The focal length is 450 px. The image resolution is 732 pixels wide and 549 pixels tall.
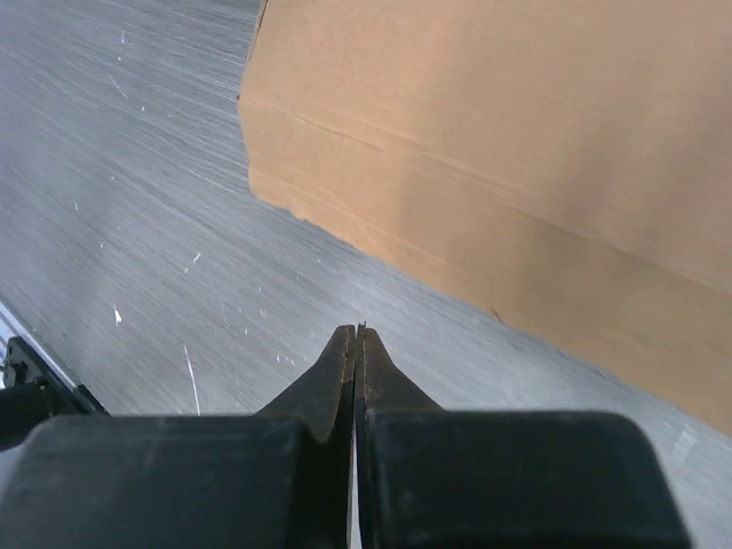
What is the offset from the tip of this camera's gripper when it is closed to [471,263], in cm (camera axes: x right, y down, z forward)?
(5.0, -2.5, 4.1)

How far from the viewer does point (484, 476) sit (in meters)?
0.03

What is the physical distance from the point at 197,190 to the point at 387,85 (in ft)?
0.69

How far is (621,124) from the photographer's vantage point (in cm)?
14.8

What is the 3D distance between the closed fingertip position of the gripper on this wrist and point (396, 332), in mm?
120

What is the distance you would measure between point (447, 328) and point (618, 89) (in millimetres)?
141

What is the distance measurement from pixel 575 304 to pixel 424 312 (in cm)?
9.9

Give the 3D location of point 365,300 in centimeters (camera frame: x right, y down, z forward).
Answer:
(0.3, 1.3, 27.6)

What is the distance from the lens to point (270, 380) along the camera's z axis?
0.32 metres

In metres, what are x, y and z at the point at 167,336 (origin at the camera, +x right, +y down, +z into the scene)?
(-0.163, 0.048, 0.380)

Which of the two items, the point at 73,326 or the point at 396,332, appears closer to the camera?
the point at 396,332

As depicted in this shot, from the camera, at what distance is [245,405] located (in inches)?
13.29

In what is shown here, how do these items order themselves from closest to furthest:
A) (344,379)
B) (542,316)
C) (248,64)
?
(344,379) < (542,316) < (248,64)

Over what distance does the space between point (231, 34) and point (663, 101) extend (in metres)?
0.28

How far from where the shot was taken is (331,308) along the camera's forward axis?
0.29 metres

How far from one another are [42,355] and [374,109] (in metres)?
0.50

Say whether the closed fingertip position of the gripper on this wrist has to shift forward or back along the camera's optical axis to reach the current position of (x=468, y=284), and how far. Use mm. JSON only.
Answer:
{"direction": "forward", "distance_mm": 47}

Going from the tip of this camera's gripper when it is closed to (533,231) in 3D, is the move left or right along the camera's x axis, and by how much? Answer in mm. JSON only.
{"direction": "right", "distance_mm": 67}

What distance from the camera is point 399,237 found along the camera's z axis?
8.29 inches

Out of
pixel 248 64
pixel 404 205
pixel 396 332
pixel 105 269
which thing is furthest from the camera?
pixel 105 269

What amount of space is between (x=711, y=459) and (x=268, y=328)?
10.06 inches

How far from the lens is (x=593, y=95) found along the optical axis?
152 millimetres

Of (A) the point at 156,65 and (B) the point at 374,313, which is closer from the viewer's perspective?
(B) the point at 374,313

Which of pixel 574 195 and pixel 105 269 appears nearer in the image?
pixel 574 195

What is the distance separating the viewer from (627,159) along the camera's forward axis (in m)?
0.15

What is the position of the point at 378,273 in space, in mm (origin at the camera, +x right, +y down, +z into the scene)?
(11, -3, 270)

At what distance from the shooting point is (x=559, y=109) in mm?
158
